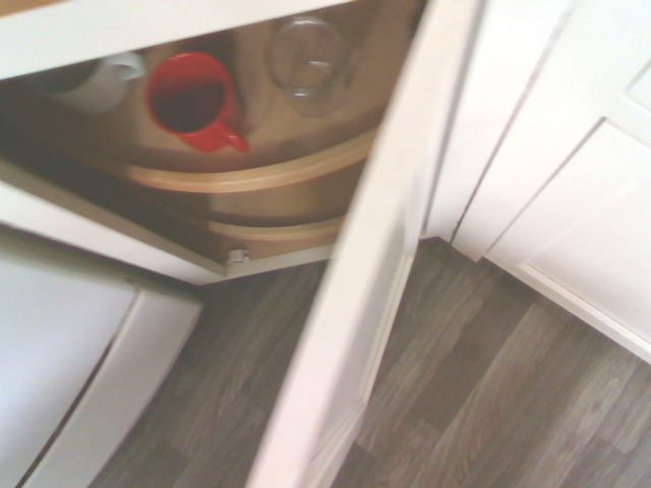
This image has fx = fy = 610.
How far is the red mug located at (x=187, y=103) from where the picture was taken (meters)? around 0.697 m
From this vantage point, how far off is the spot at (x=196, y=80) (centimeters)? around 67.5 cm
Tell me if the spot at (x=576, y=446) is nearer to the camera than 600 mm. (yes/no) no
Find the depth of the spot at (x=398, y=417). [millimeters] around 1032 mm
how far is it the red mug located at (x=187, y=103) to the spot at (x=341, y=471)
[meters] around 0.658 m
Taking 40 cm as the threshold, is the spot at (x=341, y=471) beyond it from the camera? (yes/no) yes
